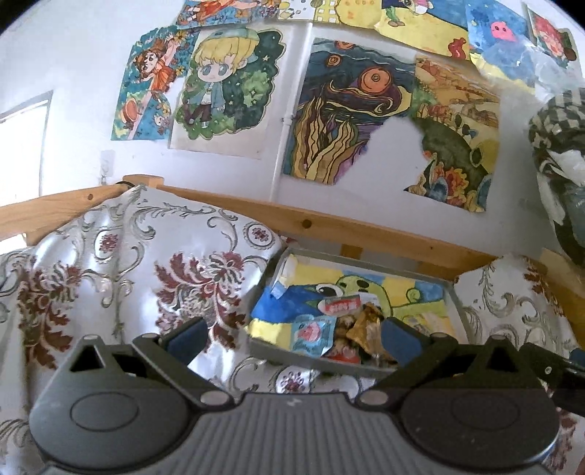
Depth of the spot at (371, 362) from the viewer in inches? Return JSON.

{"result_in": 12.7}

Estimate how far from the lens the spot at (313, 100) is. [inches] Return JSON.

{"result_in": 22.0}

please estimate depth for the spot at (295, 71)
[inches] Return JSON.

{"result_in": 21.4}

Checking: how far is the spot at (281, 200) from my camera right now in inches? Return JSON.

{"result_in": 25.1}

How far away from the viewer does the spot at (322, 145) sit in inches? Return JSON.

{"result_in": 23.2}

